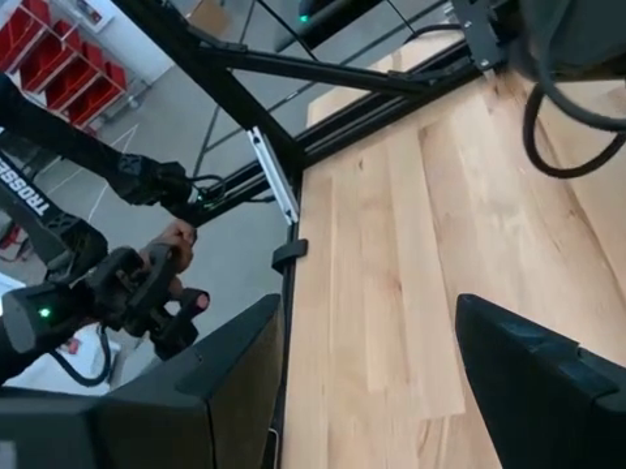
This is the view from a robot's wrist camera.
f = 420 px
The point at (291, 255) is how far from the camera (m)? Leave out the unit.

0.584

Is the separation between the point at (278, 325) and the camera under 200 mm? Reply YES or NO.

YES

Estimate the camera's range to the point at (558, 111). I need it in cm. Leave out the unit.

43.9

